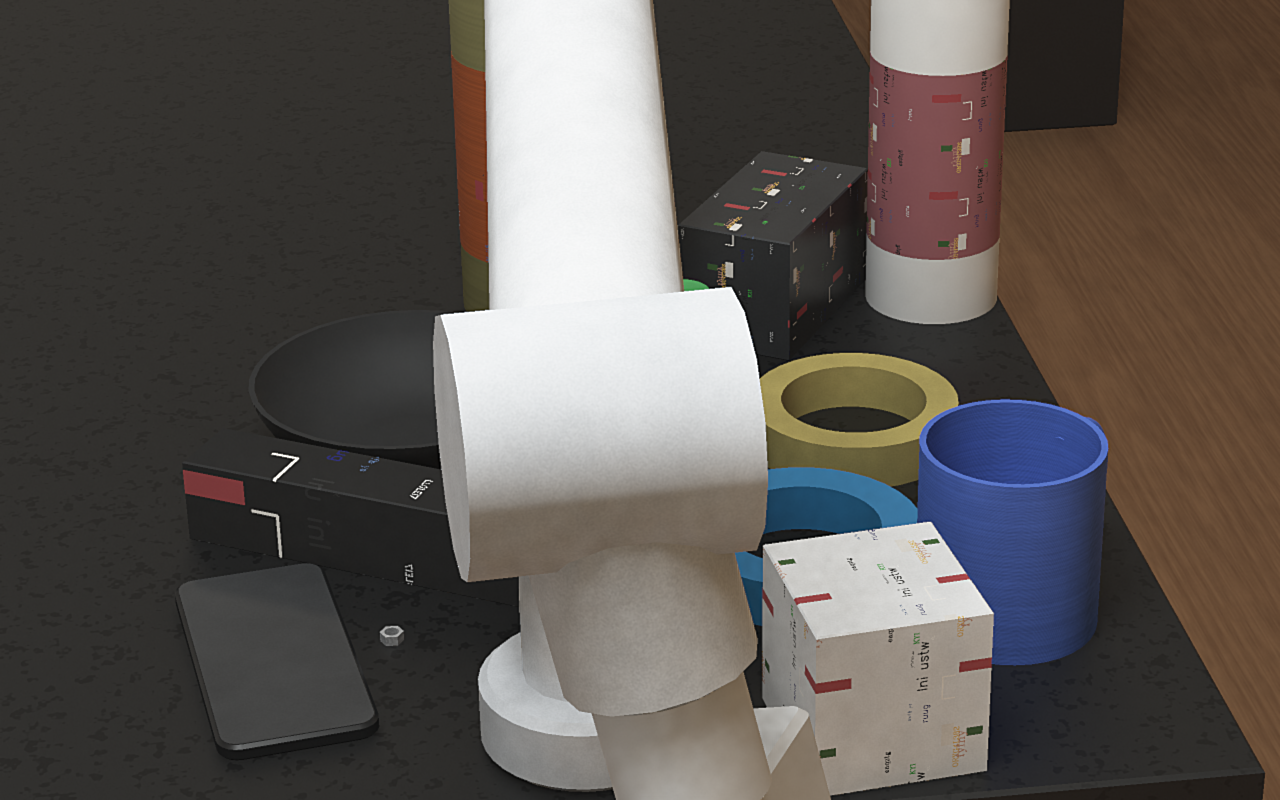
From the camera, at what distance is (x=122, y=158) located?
1.892 m

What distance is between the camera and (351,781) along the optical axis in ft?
4.114

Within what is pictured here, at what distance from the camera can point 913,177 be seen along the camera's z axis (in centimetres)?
161.2

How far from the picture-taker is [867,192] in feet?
5.426

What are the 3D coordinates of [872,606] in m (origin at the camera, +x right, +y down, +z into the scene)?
(0.098, 0.087, 1.221)

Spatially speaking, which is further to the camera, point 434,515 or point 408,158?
point 408,158

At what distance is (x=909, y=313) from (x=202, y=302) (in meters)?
0.411

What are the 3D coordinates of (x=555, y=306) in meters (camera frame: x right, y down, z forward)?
(-0.022, -0.024, 0.759)

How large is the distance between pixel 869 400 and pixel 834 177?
164 mm

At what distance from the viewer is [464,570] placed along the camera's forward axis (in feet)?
2.498

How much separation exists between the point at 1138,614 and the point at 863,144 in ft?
1.957

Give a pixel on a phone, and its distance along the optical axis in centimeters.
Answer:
(274, 662), 132.5 centimeters

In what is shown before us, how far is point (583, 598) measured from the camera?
0.759m

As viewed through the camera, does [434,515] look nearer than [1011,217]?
Yes

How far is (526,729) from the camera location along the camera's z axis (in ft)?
4.046

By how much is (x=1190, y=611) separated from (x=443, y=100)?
1342 millimetres

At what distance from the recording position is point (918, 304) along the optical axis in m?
1.645

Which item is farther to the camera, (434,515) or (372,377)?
(372,377)
